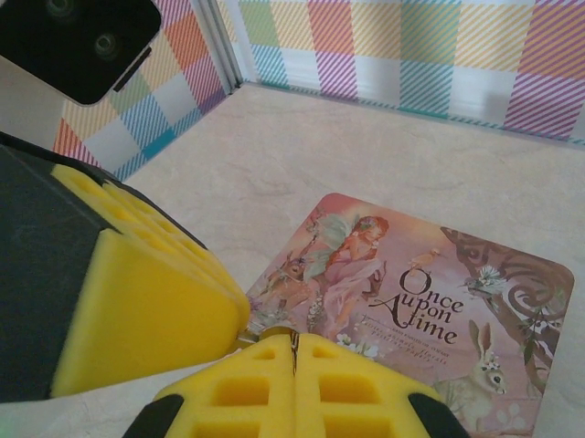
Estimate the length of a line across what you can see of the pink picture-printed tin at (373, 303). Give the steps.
True size ≈ 24.5 cm
Endpoints: (266, 269), (552, 361)
Size in the image = √((552 − 266)² + (361 − 269)²) = 300 px
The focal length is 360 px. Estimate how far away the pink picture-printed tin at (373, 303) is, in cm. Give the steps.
Distance = focal length × true size / size in the image = 360 × 24.5 / 300 = 29.4 cm
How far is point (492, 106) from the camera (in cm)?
55.1
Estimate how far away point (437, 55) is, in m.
0.548
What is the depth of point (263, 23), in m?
0.719
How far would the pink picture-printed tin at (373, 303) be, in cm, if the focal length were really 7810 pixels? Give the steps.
Distance = focal length × true size / size in the image = 7810 × 24.5 / 300 = 637.8 cm
